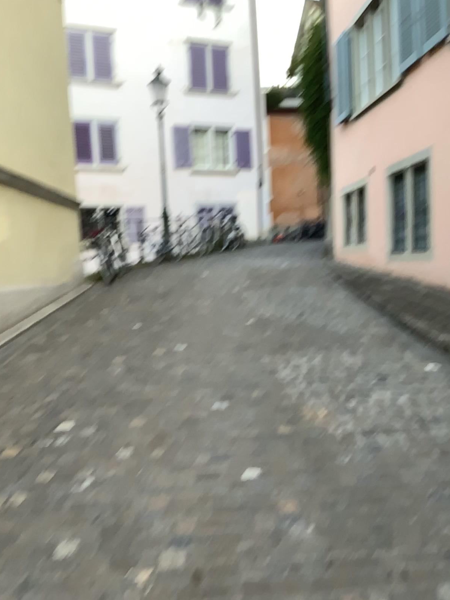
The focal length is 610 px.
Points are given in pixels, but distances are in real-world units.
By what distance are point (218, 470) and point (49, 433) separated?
1050mm

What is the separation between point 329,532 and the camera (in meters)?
2.41

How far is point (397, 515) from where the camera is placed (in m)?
2.54

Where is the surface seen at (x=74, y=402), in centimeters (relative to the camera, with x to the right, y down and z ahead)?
(-96, 66, 387)

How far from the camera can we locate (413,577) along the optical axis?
2128 millimetres

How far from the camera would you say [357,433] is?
3415mm

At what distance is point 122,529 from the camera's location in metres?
2.43

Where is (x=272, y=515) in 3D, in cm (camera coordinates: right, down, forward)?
(20, 89, 252)

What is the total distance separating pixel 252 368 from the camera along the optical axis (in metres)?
4.66

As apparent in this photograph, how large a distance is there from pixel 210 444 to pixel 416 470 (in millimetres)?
1051

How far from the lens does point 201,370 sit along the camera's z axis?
4.58 metres

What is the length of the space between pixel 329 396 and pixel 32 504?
6.81 feet

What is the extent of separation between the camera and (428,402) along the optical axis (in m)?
3.81

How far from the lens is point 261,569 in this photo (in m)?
2.17

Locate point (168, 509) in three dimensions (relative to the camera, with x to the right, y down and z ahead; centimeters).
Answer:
(-24, 89, 257)
